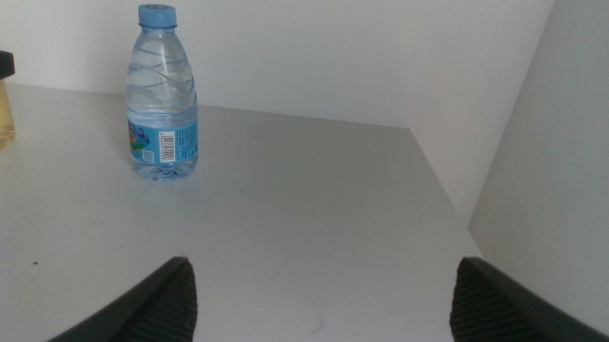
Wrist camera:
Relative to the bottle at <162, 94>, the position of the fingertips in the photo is lower.
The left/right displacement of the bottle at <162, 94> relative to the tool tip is 140mm left.
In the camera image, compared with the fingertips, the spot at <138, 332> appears lower.
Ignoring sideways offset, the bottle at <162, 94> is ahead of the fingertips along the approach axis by 302mm.
